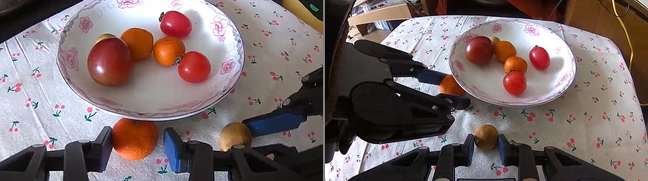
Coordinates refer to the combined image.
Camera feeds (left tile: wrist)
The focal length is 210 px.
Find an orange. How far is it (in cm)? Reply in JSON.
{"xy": [135, 138], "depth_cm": 13.7}
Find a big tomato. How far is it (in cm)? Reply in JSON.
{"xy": [110, 65], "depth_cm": 16.1}
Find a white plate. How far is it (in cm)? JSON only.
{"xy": [234, 68], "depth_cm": 16.7}
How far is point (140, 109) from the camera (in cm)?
16.2
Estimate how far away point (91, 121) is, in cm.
17.4
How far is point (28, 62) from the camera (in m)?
0.213
